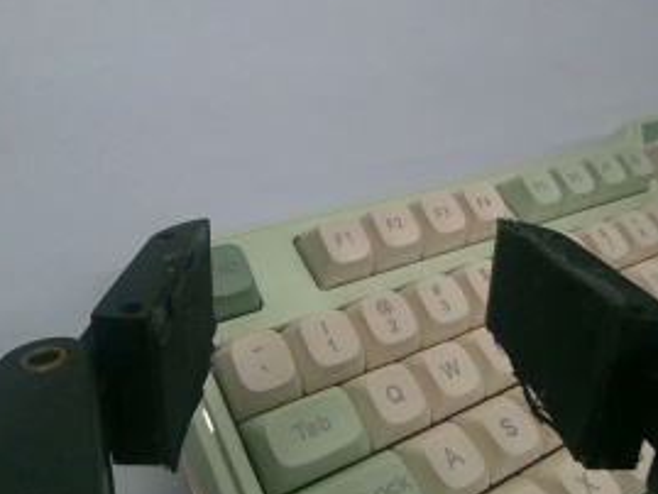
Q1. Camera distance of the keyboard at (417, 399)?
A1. approx. 133 millimeters

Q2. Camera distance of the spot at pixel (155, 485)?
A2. approx. 134 millimeters

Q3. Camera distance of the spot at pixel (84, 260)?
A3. approx. 175 millimeters

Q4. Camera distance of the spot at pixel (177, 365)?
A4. approx. 76 millimeters

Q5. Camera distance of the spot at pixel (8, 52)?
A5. approx. 242 millimeters

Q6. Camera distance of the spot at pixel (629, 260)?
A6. approx. 192 millimeters

